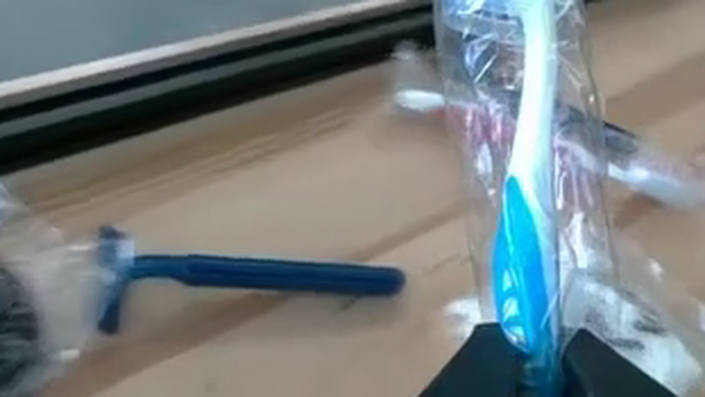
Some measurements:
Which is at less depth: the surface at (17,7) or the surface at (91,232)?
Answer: surface at (91,232)
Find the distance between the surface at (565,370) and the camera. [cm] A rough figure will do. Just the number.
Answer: 9
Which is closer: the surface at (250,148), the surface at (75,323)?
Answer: surface at (75,323)
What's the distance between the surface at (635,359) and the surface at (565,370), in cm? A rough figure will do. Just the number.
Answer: 21
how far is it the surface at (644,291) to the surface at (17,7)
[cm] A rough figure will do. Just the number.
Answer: 152
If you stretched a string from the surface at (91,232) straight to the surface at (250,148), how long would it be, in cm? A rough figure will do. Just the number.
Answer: 8
